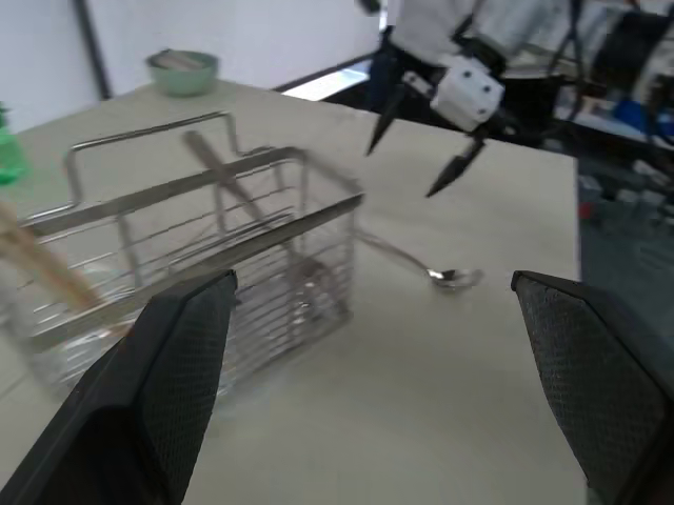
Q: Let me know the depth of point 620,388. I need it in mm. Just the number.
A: 64
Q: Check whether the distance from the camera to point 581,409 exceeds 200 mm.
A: no
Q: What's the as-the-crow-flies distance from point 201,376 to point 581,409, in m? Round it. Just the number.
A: 0.07
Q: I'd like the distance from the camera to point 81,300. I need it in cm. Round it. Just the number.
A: 24
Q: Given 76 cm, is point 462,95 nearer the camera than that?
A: yes
